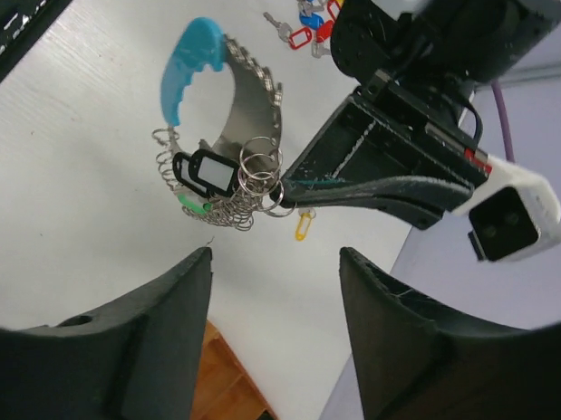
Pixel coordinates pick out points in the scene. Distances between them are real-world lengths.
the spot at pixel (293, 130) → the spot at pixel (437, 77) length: 31cm.
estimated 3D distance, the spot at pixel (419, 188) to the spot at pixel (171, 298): 17cm.
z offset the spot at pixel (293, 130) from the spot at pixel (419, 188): 34cm.
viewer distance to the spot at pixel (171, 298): 9cm.
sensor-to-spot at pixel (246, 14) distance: 48cm.
